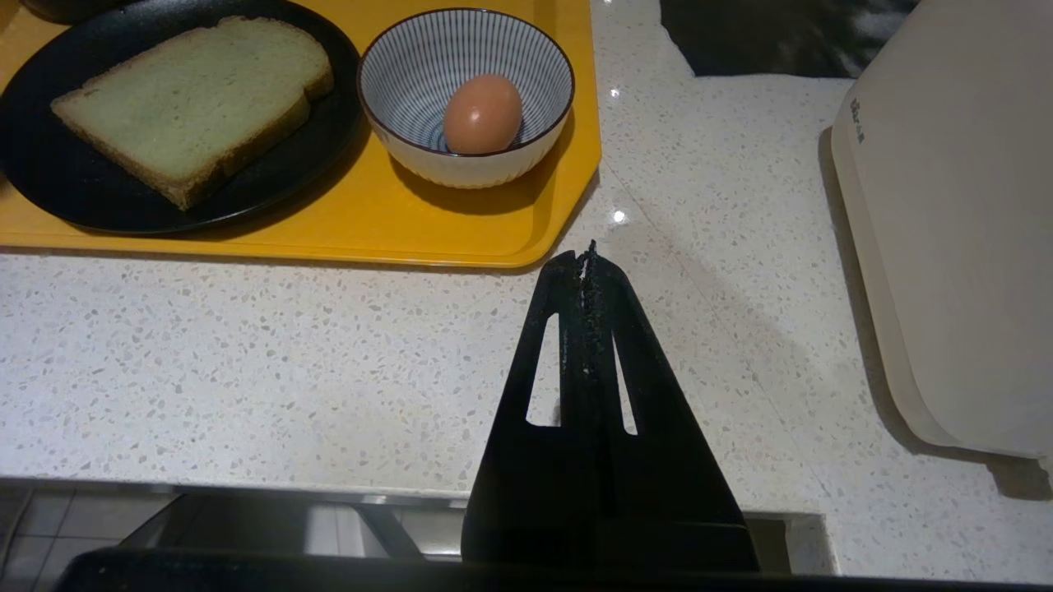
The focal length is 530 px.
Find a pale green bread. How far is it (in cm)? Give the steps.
Location: (187, 109)
Endpoints: (112, 159), (316, 42)
Apparent size = √((316 - 112)² + (159 - 42)²) = 235 px
Actual size ≈ 13.5 cm
Distance from the camera = focal length × actual size / apparent size = 530 × 13.5 / 235 = 30.4 cm
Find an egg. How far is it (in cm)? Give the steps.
Location: (484, 108)
Endpoints: (444, 113), (521, 113)
Apparent size = 521 - 444 = 77 px
Actual size ≈ 4.3 cm
Distance from the camera = focal length × actual size / apparent size = 530 × 4.3 / 77 = 29.6 cm
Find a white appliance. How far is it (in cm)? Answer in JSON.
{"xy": [941, 136], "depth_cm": 23.9}
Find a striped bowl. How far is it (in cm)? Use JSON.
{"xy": [447, 46], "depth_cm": 31.5}
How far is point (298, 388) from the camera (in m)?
0.259
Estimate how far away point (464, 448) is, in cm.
25.1
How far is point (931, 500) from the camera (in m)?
0.258
